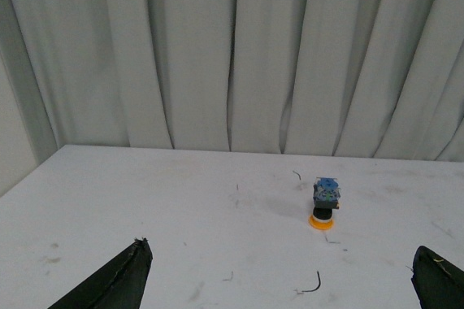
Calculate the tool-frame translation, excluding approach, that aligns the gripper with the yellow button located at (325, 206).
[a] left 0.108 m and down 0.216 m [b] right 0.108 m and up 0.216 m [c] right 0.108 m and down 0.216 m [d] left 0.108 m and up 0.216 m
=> [c] right 0.108 m and down 0.216 m
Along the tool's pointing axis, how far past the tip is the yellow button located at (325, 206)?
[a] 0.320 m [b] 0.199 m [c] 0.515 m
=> [a] 0.320 m
